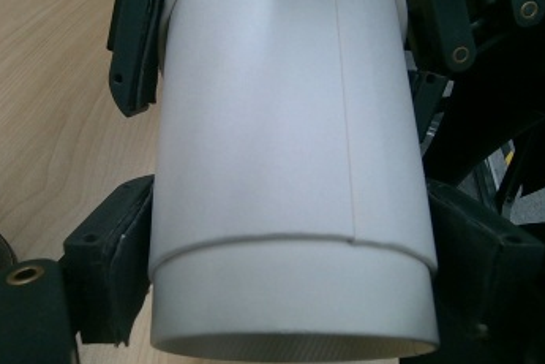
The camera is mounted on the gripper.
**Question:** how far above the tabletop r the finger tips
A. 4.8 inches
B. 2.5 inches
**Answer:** A.

